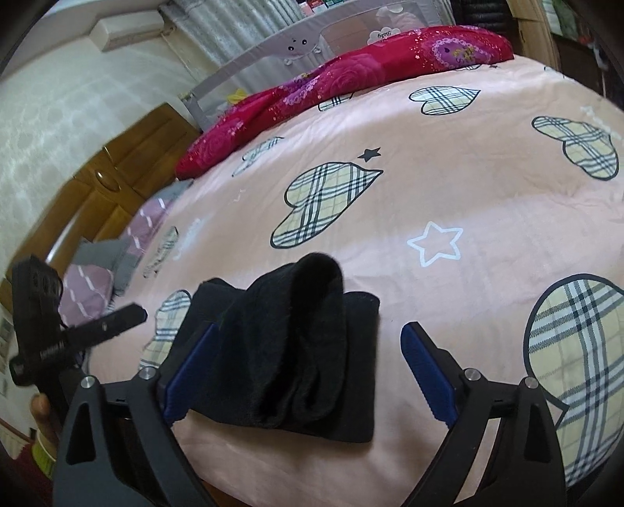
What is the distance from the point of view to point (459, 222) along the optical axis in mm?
224

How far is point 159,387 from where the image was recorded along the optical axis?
63 mm

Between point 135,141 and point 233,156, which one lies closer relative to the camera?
point 233,156

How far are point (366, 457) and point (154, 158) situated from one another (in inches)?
67.74

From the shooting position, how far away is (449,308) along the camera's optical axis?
0.594 ft

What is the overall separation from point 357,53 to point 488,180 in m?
0.759

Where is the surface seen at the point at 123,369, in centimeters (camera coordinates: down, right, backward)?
(26.3, -43.5, -38.9)

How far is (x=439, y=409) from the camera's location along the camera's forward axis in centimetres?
6.5

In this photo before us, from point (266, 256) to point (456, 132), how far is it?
0.395 m

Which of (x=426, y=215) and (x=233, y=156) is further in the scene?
(x=233, y=156)

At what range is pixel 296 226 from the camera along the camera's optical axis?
14.92 inches

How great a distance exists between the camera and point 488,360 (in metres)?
0.135

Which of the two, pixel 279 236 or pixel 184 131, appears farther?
pixel 184 131

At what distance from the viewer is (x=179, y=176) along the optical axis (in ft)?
3.465

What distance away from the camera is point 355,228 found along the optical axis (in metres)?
0.308

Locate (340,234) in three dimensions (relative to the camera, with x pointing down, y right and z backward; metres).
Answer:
(-0.030, 0.042, -0.316)

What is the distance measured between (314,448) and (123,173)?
5.056ft

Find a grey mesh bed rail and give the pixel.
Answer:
(296, 43)
